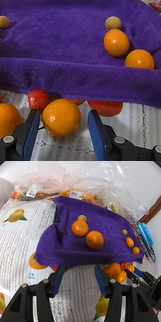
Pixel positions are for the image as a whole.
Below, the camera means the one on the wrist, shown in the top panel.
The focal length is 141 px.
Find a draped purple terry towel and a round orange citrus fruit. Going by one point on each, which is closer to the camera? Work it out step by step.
Draped purple terry towel: at (60, 36), depth ≈ 20.3 cm
Round orange citrus fruit: at (61, 116), depth ≈ 10.7 cm
Depths: 10.7 < 20.3
Closer to the camera: round orange citrus fruit
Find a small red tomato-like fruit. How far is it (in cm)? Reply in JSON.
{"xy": [38, 99], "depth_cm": 12.4}
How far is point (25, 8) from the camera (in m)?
0.273
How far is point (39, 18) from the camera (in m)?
0.244
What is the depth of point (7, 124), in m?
0.108
